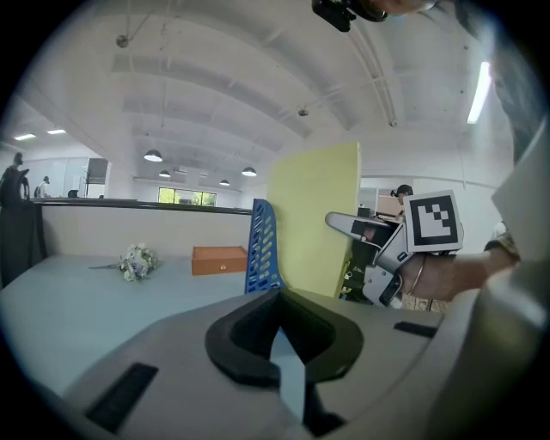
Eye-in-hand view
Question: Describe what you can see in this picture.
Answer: In a large white room with hanging lamps, a pale blue table holds flowers, an orange-brown box and a blue perforated holder, with a flat yellow item beside it and a person's arm with a marker-tagged gripper device on the right.

Question: Work out how far the file holder at pixel (262, 250) is from the camera's viewpoint. (in cm) A rough figure will do. Write numbers in words.
Answer: Thirty-one centimetres.

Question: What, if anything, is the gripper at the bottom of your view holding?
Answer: Nothing that can be seen.

Question: What distance separates the surface at (335, 226) from the camera, in cm? A rough figure will do. Write numbers in words.
Answer: Twenty centimetres.

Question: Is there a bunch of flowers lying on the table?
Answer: Yes, a small bunch of flowers is lying on the table.

Question: Would the spot at pixel (314, 224) be more than 50 centimetres from the camera in this shot?
Answer: No.

